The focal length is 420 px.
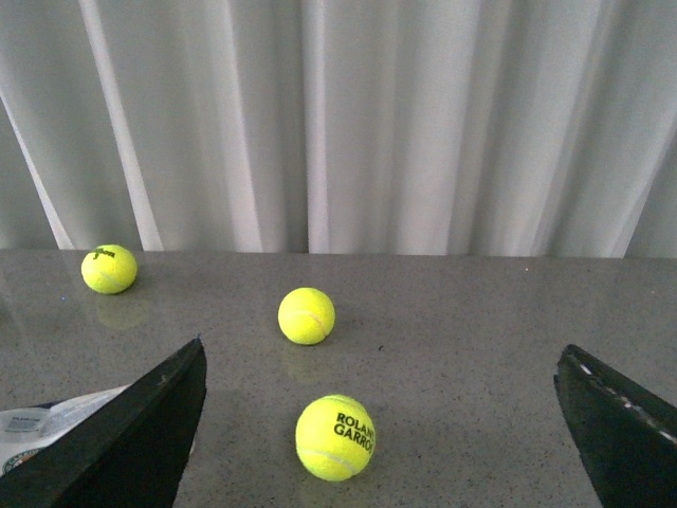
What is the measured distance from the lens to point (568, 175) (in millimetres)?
660

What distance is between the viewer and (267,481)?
35.7 cm

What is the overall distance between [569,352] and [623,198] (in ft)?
2.286

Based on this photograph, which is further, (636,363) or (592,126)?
(592,126)

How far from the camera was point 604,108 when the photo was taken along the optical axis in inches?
24.15

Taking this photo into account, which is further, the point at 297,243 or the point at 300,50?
the point at 297,243

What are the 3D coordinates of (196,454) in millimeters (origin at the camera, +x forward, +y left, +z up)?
(379, 129, -177)

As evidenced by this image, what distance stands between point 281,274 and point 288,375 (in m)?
0.216

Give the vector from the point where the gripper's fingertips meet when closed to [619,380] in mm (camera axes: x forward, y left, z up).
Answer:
(-17, -48, -2)

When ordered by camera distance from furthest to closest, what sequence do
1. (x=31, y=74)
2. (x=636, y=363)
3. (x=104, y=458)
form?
(x=31, y=74) → (x=636, y=363) → (x=104, y=458)

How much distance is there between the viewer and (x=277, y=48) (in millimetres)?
570

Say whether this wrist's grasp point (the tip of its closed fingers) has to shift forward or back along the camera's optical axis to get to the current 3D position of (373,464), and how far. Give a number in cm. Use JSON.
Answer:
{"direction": "forward", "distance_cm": 27.4}

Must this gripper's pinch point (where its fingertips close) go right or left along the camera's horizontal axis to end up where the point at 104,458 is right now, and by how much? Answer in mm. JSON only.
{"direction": "left", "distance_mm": 44}

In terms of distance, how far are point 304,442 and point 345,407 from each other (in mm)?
43

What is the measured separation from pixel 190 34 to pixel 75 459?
2.019 ft

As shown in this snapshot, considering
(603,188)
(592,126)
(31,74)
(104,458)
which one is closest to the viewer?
(104,458)

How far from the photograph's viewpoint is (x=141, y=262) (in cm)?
67.8

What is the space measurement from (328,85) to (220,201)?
263 mm

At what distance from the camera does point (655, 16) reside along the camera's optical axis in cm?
54.1

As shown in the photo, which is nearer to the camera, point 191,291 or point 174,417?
point 174,417

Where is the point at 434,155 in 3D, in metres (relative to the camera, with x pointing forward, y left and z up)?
(0.620, -0.140, 0.153)

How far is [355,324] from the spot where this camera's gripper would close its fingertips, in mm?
450

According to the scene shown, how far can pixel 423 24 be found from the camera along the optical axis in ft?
1.768

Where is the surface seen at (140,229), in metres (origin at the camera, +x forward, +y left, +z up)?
(0.693, 0.329, 0.050)

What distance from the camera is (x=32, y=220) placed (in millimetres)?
711

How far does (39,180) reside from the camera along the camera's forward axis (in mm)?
637

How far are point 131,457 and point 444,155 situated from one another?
1.988 feet
